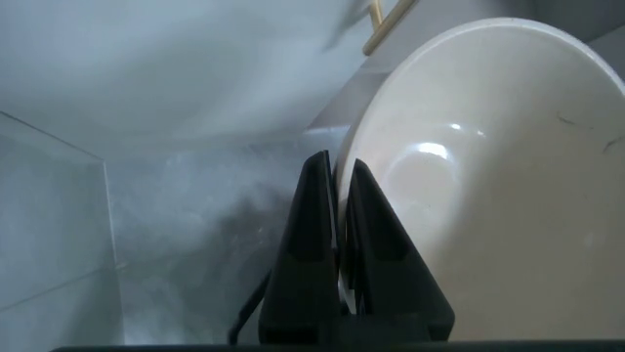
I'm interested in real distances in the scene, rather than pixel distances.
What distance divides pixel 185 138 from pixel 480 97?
0.488 meters

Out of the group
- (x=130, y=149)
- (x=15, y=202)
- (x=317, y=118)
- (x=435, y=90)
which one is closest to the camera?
(x=435, y=90)

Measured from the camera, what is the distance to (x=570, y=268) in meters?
0.150

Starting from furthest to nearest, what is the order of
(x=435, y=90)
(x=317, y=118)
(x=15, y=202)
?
(x=317, y=118), (x=15, y=202), (x=435, y=90)

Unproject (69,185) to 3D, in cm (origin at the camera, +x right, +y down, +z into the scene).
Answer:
(-42.4, 1.2, 54.4)

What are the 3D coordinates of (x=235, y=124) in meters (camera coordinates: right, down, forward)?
(-0.127, -0.090, 0.524)

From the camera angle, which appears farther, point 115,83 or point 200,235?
point 200,235

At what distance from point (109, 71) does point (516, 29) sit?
0.299 m

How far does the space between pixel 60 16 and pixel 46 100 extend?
0.146 metres

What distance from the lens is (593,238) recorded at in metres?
0.148

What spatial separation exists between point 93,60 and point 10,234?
281 mm

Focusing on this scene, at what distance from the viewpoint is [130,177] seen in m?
0.730

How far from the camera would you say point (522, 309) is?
0.493 feet

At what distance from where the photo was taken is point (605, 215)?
14.6 centimetres

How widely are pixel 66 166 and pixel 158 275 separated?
32.4 cm

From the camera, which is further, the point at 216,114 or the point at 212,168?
the point at 212,168

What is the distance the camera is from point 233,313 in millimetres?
786

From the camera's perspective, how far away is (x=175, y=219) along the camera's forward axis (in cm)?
75.3

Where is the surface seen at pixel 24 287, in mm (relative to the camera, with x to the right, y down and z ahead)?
(-359, 137, 387)

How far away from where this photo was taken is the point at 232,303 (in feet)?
2.574

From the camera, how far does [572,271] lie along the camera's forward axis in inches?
5.86

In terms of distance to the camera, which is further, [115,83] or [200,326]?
[200,326]

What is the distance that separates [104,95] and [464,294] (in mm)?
357
